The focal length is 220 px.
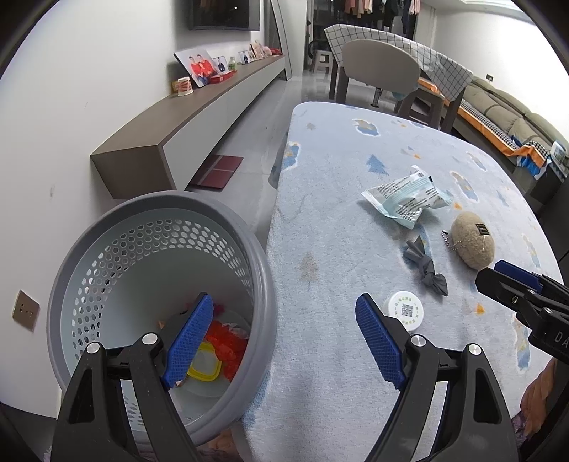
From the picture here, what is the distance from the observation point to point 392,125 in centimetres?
42.8

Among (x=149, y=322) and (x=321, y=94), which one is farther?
(x=321, y=94)

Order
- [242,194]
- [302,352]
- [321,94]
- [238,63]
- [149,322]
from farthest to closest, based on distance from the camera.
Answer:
[321,94] > [238,63] > [242,194] > [149,322] > [302,352]

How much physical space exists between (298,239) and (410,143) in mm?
370

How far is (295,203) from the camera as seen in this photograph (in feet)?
0.794

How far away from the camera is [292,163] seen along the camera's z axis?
291 mm

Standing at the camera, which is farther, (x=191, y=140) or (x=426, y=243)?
(x=191, y=140)

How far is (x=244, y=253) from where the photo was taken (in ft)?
0.590

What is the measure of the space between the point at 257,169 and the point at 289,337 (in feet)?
3.119

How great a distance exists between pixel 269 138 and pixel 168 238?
44.30 inches

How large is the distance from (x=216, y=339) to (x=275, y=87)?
2620 mm

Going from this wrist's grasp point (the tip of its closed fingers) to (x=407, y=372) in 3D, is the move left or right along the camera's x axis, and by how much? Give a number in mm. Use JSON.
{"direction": "right", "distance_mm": 44}

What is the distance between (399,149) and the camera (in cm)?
35.2

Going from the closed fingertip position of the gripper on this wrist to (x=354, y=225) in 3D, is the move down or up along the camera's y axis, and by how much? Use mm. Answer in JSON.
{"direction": "up", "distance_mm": 48}

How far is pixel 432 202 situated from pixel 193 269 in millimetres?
338

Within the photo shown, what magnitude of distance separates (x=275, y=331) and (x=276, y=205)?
140 millimetres

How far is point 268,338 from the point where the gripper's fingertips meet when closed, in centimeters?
3.6

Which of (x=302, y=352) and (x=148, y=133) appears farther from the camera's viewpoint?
(x=148, y=133)

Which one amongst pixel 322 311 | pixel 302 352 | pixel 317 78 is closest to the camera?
pixel 302 352

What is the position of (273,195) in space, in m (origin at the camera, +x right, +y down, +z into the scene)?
(-0.050, -0.176, 0.899)

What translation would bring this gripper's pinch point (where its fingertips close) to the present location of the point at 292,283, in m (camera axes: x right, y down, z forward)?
(0.006, 0.004, 0.052)

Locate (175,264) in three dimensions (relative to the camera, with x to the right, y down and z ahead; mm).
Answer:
(-163, 39, 295)

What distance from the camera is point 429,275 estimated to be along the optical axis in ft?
0.575

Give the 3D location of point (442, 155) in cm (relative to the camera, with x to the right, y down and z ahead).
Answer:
(35.1, -18.4, 36.9)

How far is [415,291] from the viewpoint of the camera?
18.0 cm

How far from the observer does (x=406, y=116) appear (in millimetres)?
1195

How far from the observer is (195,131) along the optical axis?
616 millimetres
